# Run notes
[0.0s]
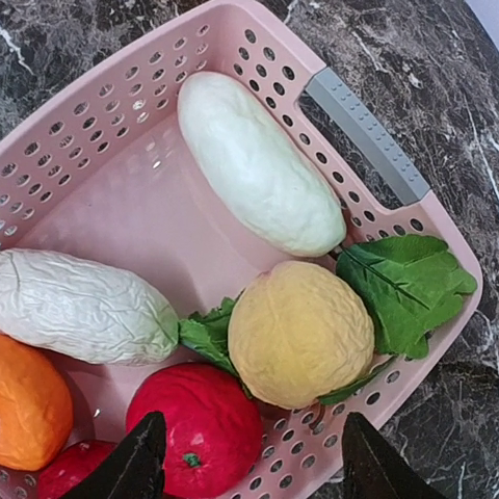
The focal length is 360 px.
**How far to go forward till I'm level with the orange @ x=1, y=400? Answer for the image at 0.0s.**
About 3 centimeters

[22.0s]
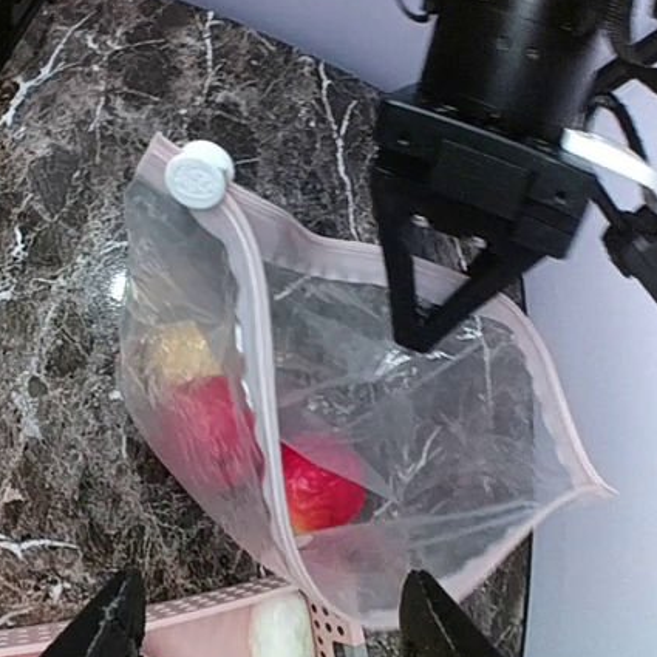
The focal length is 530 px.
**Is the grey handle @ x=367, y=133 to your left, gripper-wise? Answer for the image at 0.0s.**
No

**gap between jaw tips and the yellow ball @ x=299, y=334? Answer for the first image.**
About 6 centimeters

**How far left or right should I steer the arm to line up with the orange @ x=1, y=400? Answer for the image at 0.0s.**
Left by 13 centimeters

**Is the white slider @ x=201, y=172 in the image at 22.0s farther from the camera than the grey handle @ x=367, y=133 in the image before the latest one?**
No

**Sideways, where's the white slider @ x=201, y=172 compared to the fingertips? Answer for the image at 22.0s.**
Left by 2 centimeters

